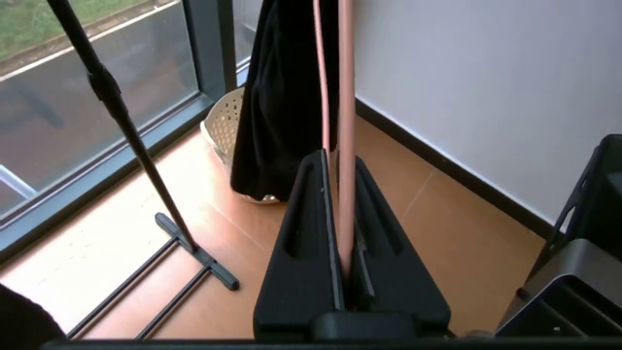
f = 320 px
The distance between the lens and pixel (459, 129) is 126.9 centimeters.
The difference in camera distance, pixel (403, 125) minus pixel (568, 142), is 40.4 centimeters.
Of the two, pixel (431, 164) and pixel (119, 49), the farther is pixel (431, 164).
The estimated depth of pixel (562, 133) from the camera is 102.8 centimeters.
